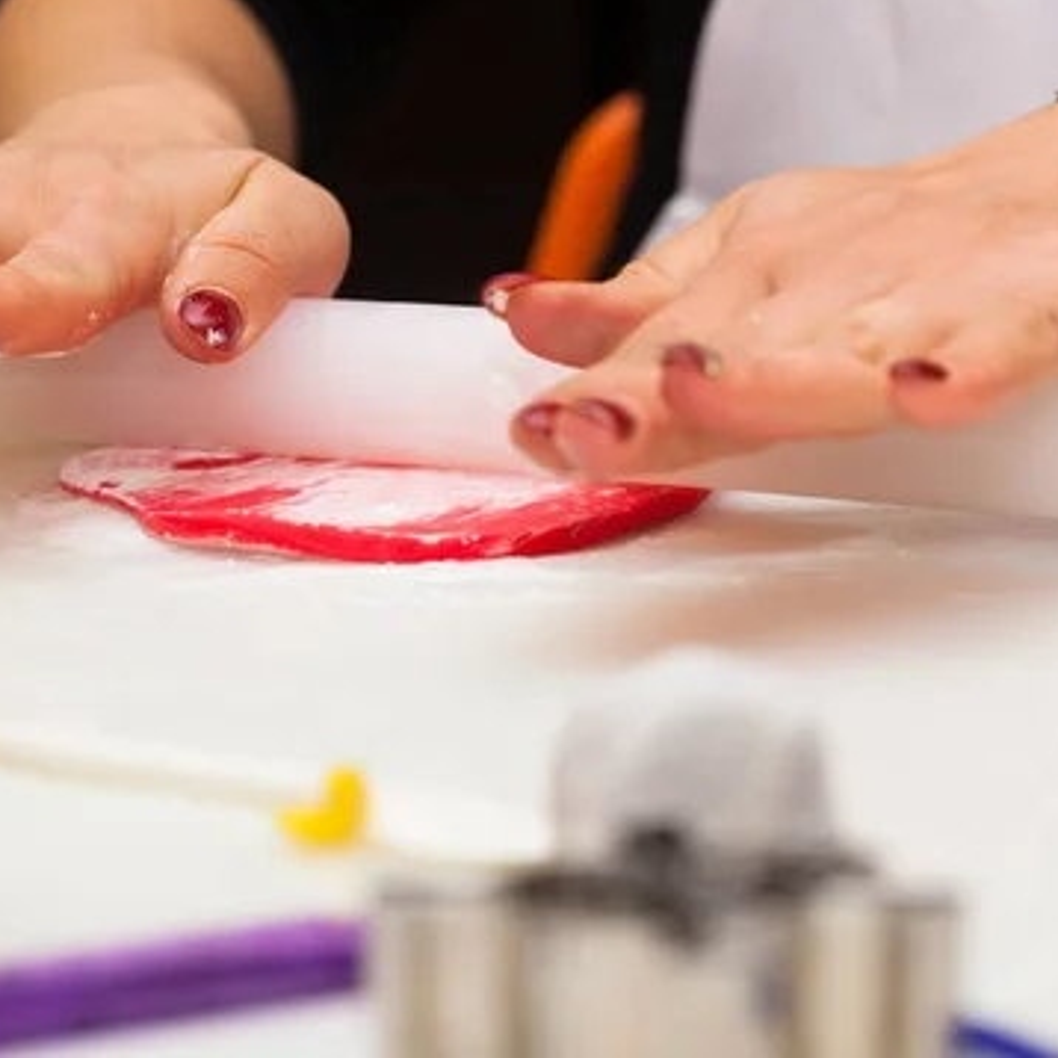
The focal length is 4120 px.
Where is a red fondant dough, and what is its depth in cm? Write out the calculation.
Location: (362, 506)
Endpoints: (66, 489), (687, 512)
Apparent span = sqrt((687 - 66)**2 + (512 - 489)**2) = 621 px
Actual span ~ 12.4 cm
Distance = focal length * actual span / apparent span = 4120 * 12.4 / 621 = 82.3 cm
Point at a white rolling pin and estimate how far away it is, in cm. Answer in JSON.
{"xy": [480, 382], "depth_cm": 83.8}
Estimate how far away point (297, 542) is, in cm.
80.2
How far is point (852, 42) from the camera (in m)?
1.068
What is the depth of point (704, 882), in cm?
53.2
